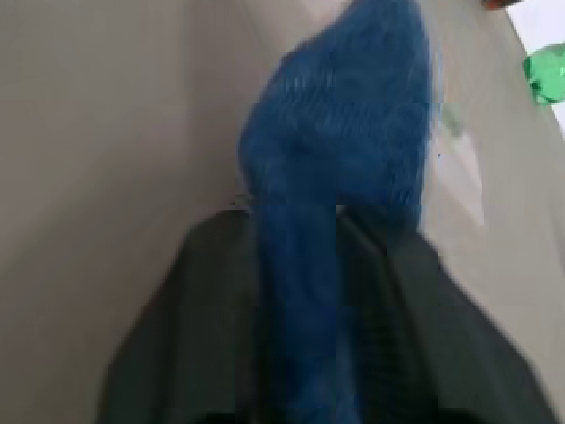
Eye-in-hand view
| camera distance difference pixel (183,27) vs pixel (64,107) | 4 centimeters. |
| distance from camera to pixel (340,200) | 10 centimeters. |
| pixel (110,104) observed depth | 10 centimeters. |
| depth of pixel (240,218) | 10 centimeters. |
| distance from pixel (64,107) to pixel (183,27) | 4 centimeters. |
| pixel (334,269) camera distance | 10 centimeters. |
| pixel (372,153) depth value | 10 centimeters. |
